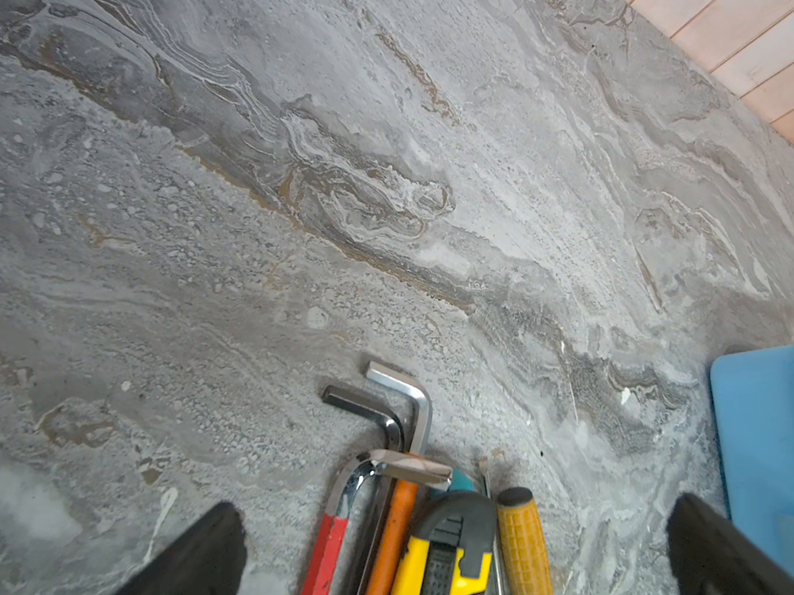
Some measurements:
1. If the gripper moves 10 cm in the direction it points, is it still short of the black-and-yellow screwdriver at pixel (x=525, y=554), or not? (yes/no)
no
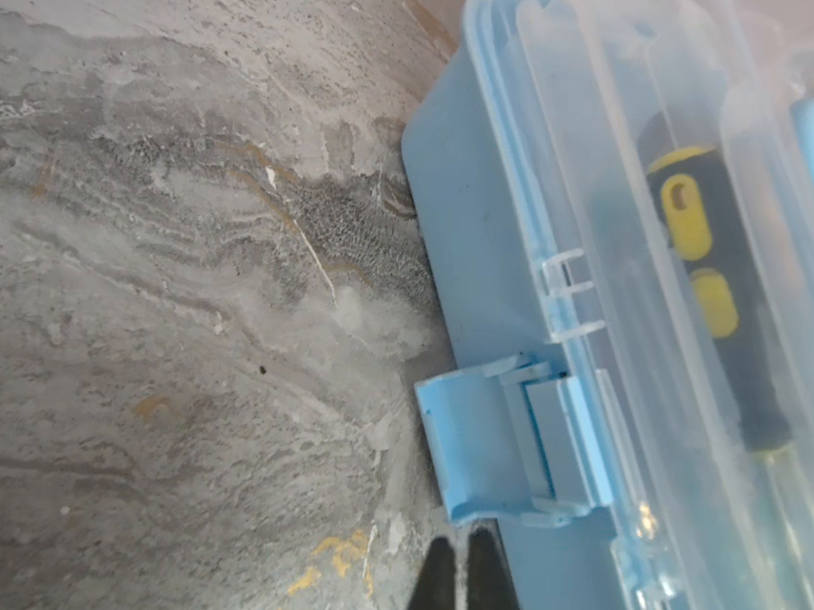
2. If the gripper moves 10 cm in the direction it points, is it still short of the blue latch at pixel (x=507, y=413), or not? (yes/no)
no
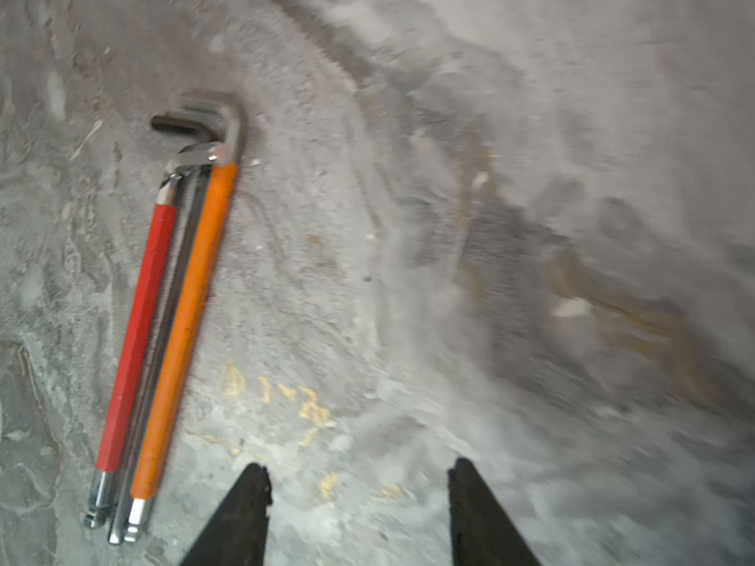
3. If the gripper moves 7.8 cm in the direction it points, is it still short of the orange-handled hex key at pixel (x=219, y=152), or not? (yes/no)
yes
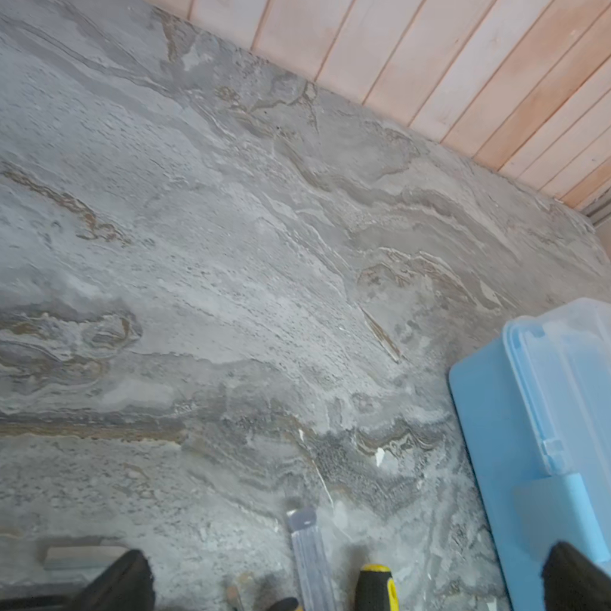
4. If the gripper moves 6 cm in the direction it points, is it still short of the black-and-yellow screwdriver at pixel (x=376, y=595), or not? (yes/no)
yes
